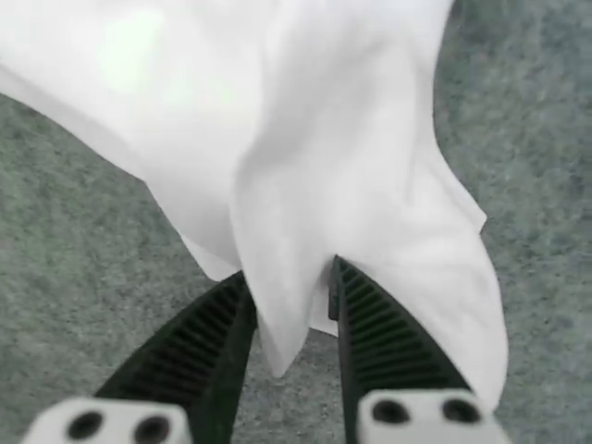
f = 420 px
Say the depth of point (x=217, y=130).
Somewhere near 11.4 centimeters.
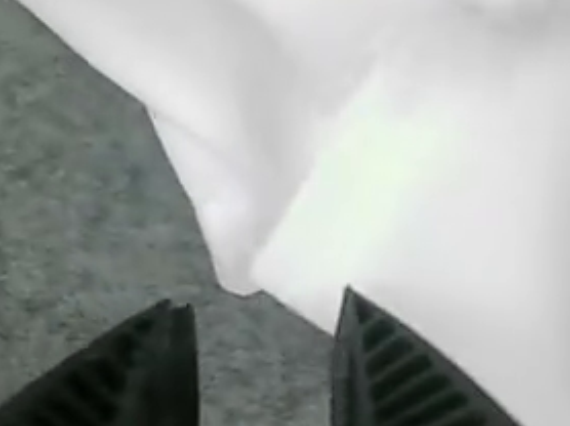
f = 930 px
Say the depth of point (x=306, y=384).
Somewhere near 18.8 centimeters.
